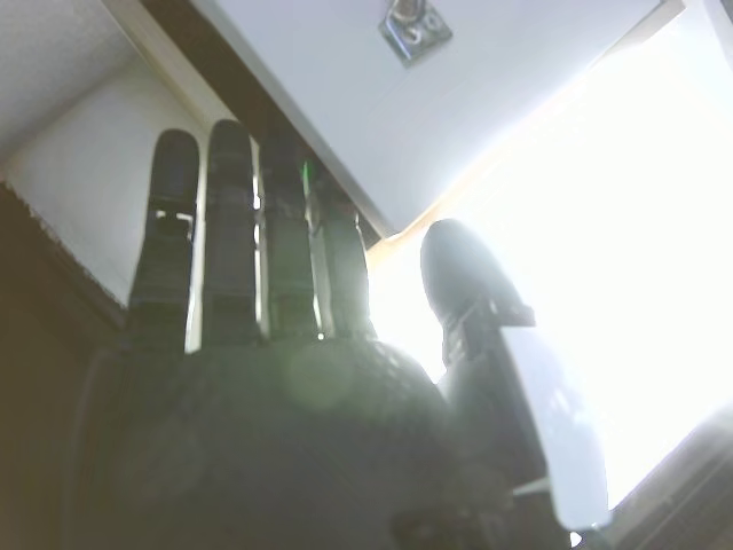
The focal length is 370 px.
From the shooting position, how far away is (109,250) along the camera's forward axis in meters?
0.347

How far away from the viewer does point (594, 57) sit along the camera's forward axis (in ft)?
0.704

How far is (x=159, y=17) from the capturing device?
0.604ft

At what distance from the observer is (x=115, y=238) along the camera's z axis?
348 millimetres

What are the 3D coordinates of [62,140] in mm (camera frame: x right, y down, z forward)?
(-293, -148, 330)

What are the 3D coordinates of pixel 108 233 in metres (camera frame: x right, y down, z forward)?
(-0.254, -0.061, 0.346)

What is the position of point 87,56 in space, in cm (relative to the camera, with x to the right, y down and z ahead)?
(-24.1, -20.5, 29.4)

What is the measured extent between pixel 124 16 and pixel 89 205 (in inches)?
8.62

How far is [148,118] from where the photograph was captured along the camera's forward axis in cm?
35.0

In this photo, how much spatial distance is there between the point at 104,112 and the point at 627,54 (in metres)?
0.436

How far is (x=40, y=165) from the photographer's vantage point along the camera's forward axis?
331 mm

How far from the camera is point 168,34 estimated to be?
0.611 ft

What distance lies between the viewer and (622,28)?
21.9 centimetres

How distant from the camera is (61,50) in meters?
0.273

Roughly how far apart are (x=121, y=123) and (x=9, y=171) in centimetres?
11.9
